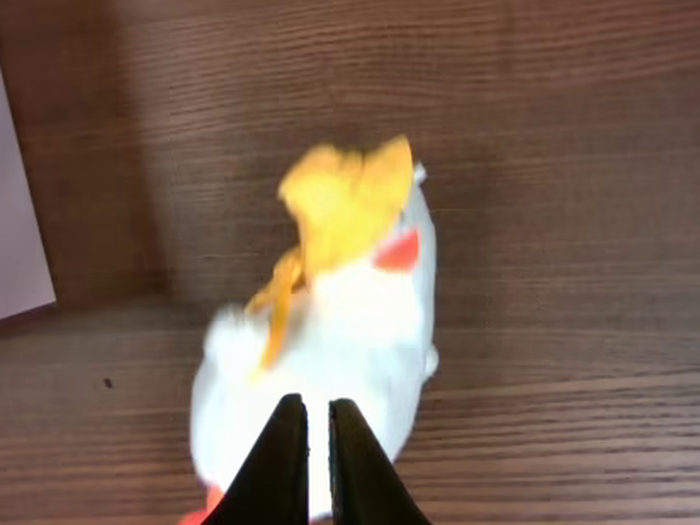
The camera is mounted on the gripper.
1. I need the approach-axis distance from the fingertips to the white toy at column 327, row 340.
about 59 mm
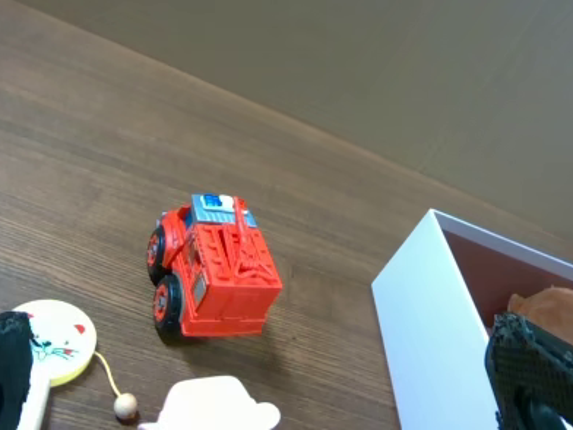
2. I need the approach-axis distance from the fingertips to the red toy at column 211, row 263.
about 139 mm
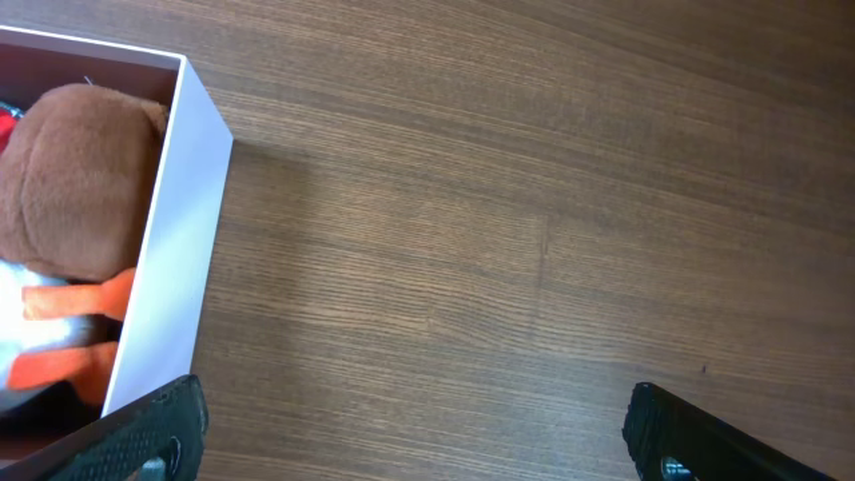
3. I need the approach-axis distance from the fingertips to the brown plush at column 78, row 159.
about 124 mm
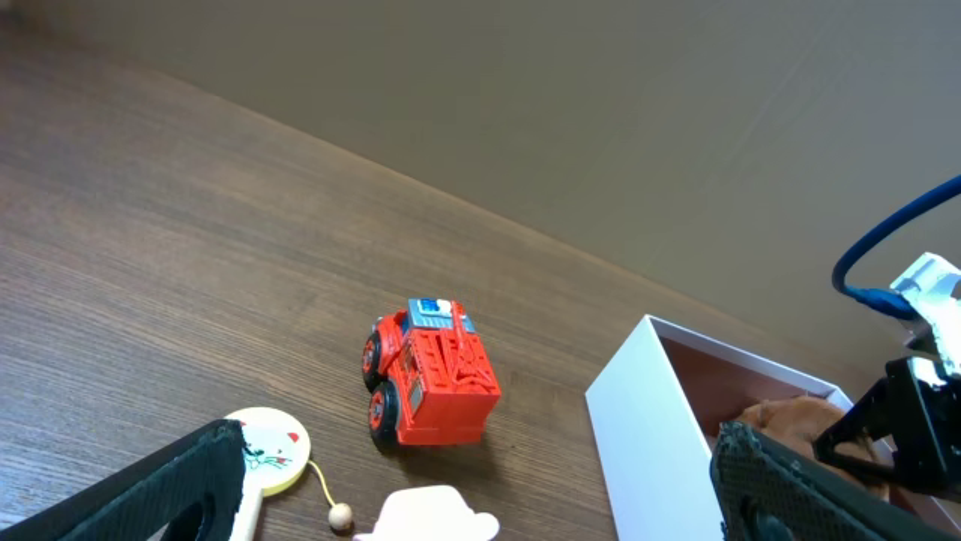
4. I need the approach-axis distance from the fingertips to the red toy at column 428, row 373.
about 137 mm
